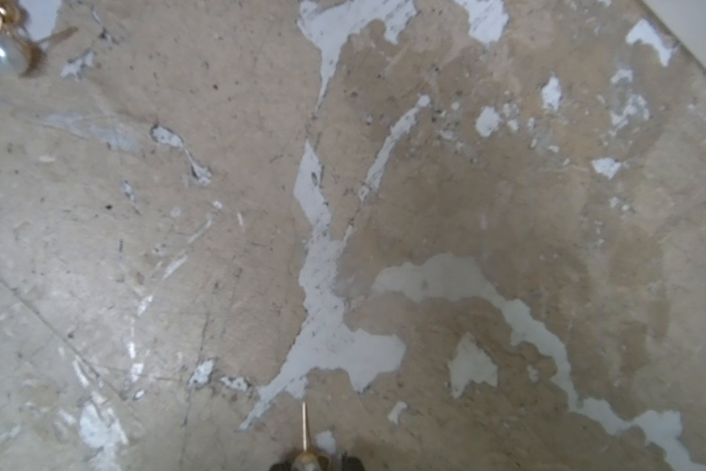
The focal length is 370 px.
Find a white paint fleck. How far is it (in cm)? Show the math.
Position in the image: (643, 34)
Opposite edges: (632, 28), (672, 54)
Apparent span = √((672 − 632)² + (54 − 28)²) = 48 px
Real span ≈ 1.5 cm
Distance = focal length × real span / apparent span = 370 × 1.5 / 48 = 11.6 cm
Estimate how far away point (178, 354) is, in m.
0.095
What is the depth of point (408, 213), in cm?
10.3
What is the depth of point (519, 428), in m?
0.107
